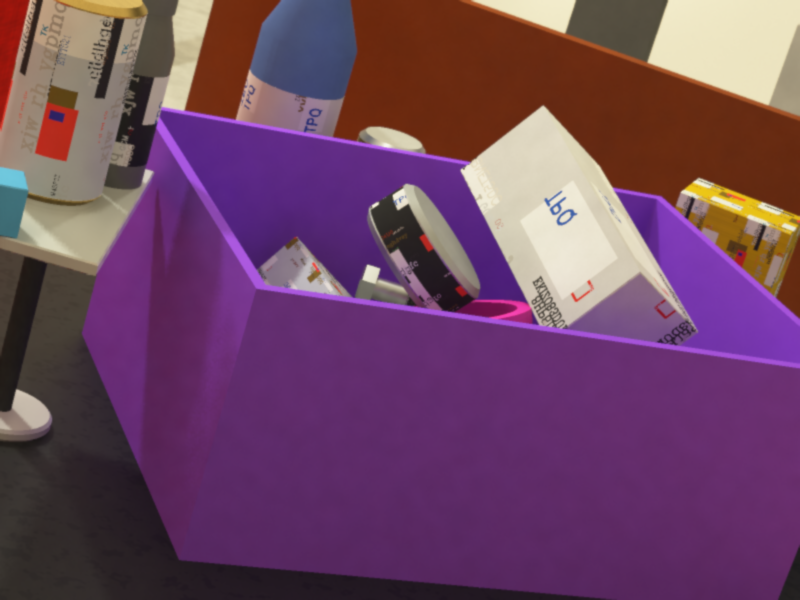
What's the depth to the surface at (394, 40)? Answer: 2.07 m
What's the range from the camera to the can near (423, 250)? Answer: 1.29 m
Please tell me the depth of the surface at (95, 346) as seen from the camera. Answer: 1.41 m
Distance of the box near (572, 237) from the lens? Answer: 1.33 m
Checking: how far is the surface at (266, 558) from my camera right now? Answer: 1.21 m
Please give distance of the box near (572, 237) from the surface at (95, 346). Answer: 0.33 m
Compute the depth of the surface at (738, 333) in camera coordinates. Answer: 1.42 m
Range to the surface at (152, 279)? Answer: 1.31 m
